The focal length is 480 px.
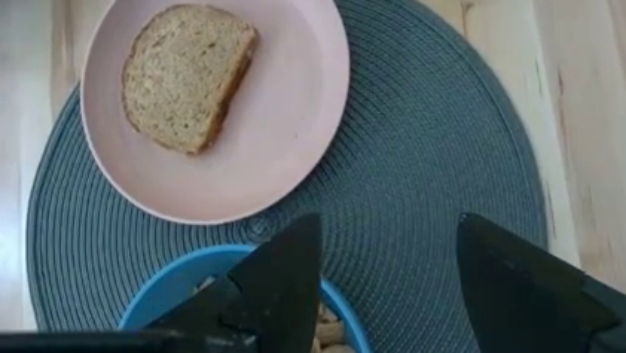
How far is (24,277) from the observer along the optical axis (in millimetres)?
384

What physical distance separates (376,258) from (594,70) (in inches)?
7.11

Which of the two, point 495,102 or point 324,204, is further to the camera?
point 324,204

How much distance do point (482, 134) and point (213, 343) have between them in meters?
0.28

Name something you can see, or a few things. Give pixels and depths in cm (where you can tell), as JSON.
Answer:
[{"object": "cereal-filled blue bowl", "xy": [165, 301]}, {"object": "pink plate", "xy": [314, 87], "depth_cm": 32.5}]

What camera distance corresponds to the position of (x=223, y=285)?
74 mm

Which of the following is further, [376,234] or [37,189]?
[37,189]

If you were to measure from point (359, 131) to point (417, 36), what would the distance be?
0.07 meters

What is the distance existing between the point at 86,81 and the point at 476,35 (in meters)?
0.27

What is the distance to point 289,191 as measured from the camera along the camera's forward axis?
301mm

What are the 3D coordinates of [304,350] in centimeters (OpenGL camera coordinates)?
(-0.1, -3.1, -8.8)

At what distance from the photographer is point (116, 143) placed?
0.35 meters

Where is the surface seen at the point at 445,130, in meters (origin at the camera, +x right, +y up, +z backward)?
(0.086, 0.030, -0.306)

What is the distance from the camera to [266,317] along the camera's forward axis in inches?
2.51

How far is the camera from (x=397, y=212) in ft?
1.02

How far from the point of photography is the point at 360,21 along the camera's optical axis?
326 mm

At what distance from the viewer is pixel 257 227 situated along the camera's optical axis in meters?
0.34
